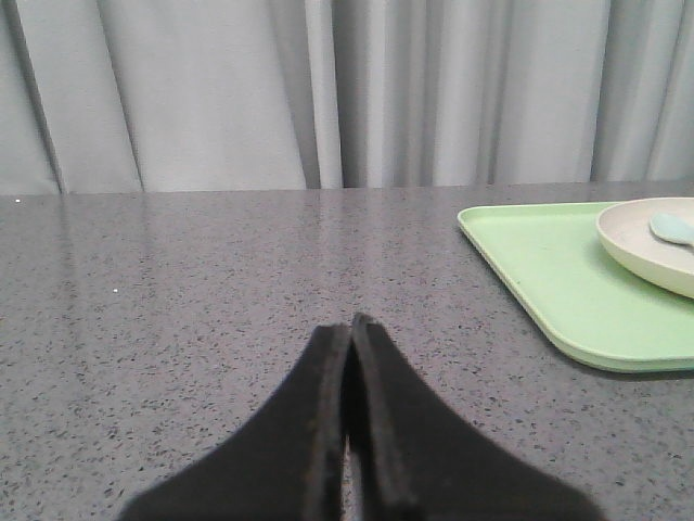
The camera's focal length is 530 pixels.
Operator: What depth would a depth sensor at the camera report for the surface at [356, 53] (inches)? Roughly is fine.
Robot: about 24 inches
Operator: Between the surface at [464, 199] and the surface at [114, 284], which is further from where the shot was taken?
Robot: the surface at [464, 199]
Operator: Guess how far the surface at [148, 101] is from the lens. (Unit: inches) Roughly is fine.
Robot: about 24 inches
Operator: From the camera's point of view, is the surface at [137, 102] or the surface at [581, 480] farther away?
Robot: the surface at [137, 102]
